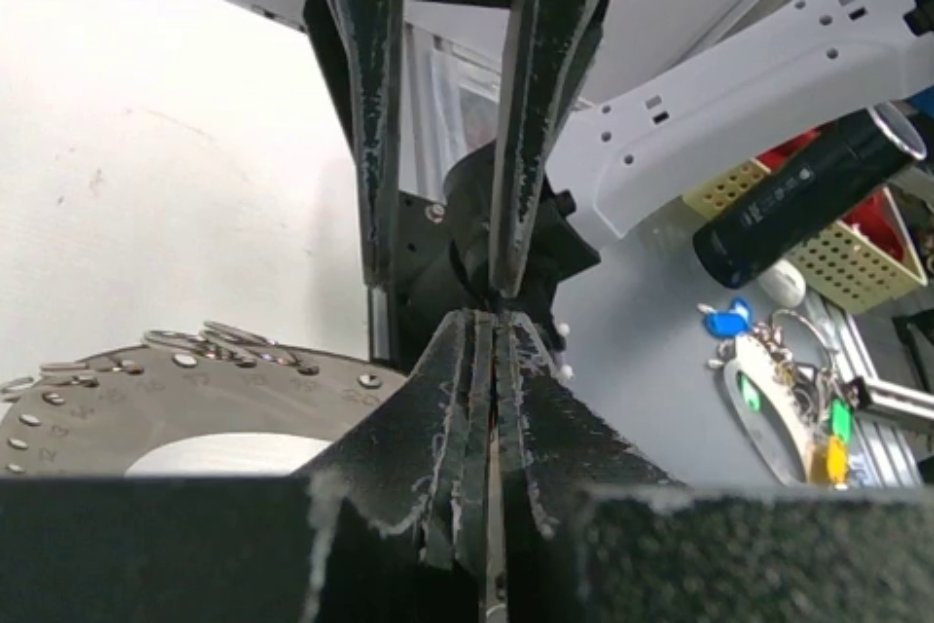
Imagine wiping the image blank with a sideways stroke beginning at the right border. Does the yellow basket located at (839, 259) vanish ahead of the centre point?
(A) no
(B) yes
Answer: (B) yes
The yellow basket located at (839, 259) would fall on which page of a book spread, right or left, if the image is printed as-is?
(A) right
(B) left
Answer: (A) right
